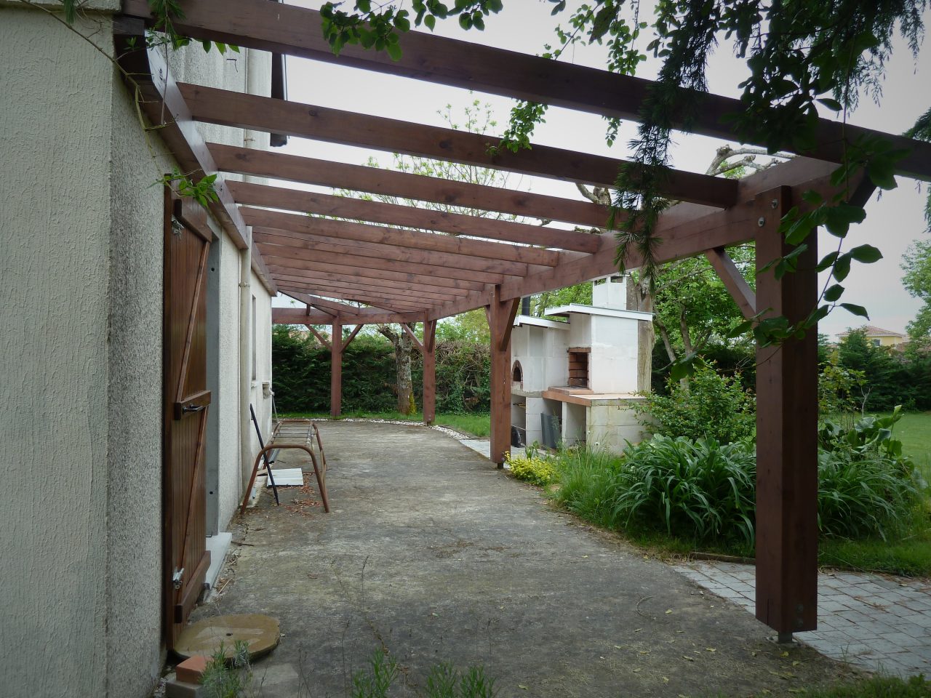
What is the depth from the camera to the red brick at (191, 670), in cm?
260.2
